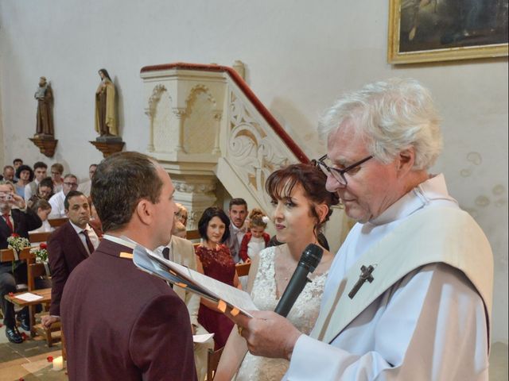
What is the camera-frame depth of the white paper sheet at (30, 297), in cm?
458.6
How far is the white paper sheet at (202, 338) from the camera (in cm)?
266.0
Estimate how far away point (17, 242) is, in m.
5.059
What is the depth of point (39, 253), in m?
4.883
